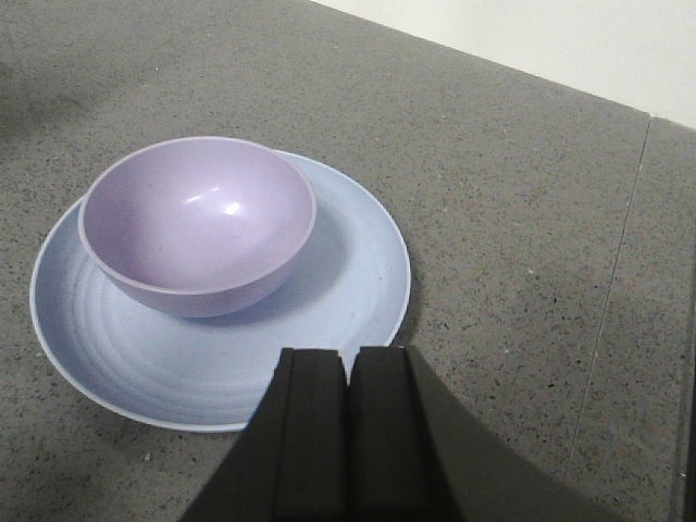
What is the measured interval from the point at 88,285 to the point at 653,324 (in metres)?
0.36

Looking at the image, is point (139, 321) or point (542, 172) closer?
point (139, 321)

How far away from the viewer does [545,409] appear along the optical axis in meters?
0.32

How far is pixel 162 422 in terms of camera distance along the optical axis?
260mm

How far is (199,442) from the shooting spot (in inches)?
11.10

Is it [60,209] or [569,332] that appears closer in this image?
[569,332]

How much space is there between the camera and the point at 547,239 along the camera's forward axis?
1.362 feet

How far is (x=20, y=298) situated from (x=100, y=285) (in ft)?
0.16

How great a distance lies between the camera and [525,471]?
75 millimetres

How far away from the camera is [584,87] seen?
1.928 feet

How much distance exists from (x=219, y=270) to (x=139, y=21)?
0.39 m

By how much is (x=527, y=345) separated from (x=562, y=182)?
0.611 ft

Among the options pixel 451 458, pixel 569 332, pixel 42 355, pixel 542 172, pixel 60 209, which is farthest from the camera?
pixel 542 172

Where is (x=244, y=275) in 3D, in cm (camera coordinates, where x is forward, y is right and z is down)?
(34.6, -6.6, 2.1)

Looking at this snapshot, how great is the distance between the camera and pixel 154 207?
35.8cm

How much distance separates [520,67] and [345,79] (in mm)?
204

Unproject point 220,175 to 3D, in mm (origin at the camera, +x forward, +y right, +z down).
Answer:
(372, -88, -47)

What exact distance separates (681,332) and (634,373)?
0.188ft

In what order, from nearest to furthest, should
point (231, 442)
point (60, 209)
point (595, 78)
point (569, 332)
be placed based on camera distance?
point (231, 442) → point (569, 332) → point (60, 209) → point (595, 78)

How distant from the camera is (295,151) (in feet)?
1.51

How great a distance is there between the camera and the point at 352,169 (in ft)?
1.48

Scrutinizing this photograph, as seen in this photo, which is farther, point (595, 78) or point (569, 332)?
point (595, 78)

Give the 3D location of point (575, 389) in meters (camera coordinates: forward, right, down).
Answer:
(0.326, 0.136, 0.088)
